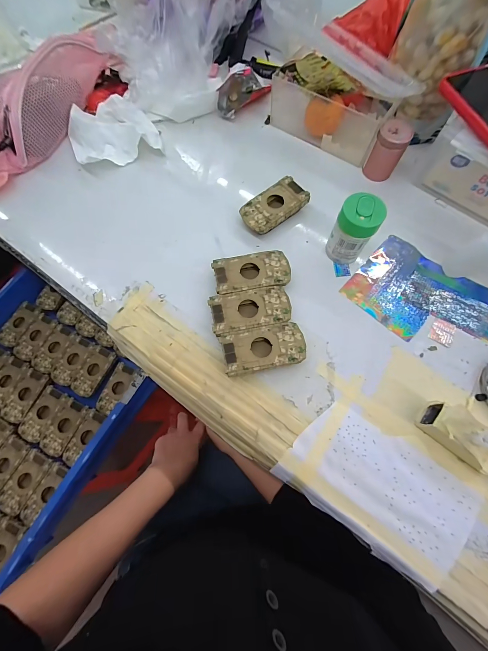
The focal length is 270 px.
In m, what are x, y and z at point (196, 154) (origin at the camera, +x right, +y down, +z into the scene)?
(-0.079, -0.285, 0.458)

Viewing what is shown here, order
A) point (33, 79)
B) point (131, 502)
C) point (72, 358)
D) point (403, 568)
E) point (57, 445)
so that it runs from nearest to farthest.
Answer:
point (403, 568), point (131, 502), point (33, 79), point (57, 445), point (72, 358)

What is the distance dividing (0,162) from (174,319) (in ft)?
1.23

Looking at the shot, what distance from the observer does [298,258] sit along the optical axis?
15.23 inches

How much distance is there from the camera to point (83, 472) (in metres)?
0.46

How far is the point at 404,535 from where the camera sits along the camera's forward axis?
27.8cm

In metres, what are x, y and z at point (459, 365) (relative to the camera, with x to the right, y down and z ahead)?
(0.262, 0.049, 0.334)

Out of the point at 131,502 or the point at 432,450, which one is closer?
the point at 432,450

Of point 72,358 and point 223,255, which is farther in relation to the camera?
point 72,358

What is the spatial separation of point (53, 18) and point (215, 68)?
0.41 m

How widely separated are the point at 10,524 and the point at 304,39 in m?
0.98

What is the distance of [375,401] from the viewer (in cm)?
32.2

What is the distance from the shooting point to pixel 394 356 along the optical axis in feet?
1.11

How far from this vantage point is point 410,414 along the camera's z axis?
0.32 meters

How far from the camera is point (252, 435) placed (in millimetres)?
304

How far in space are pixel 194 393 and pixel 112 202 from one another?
0.33m

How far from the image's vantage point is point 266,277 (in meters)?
0.35

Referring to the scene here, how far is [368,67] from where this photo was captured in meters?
0.41

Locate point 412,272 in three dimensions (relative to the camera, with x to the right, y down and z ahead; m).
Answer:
(0.229, -0.073, 0.374)

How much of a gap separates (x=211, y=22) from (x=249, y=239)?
351 mm

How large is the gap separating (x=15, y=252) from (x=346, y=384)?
1.628 feet

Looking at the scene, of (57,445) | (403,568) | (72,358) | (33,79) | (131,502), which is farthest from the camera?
(72,358)

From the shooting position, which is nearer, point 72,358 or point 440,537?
point 440,537
